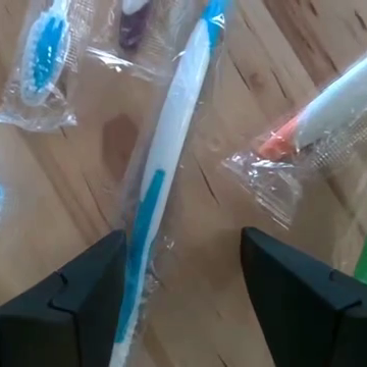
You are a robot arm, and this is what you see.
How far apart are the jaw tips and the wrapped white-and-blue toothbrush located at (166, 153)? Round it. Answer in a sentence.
The wrapped white-and-blue toothbrush located at (166, 153) is located 0.03 metres from the end effector's fingertips.
